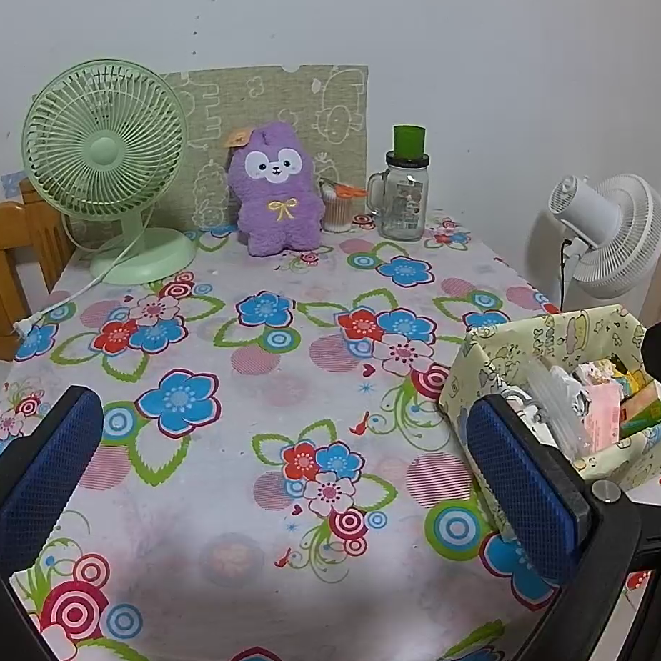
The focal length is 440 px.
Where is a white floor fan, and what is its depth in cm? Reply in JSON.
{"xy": [610, 234], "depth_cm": 74.5}
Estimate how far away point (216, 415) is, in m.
0.40
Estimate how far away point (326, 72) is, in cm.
72.6
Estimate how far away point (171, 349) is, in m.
0.50
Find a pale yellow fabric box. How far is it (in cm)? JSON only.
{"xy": [628, 338], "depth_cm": 33.2}
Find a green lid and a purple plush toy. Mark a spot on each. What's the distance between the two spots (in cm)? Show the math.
Green lid: pixel (409, 143), depth ~ 66.6 cm
Purple plush toy: pixel (279, 193), depth ~ 68.2 cm
Offset in the image plane ~ 22.4 cm
Depth offset = 68.2 - 66.6 = 1.6 cm
Distance = sqrt(offset in the image plane**2 + depth offset**2) = sqrt(22.4**2 + 1.6**2) = 22.5 cm
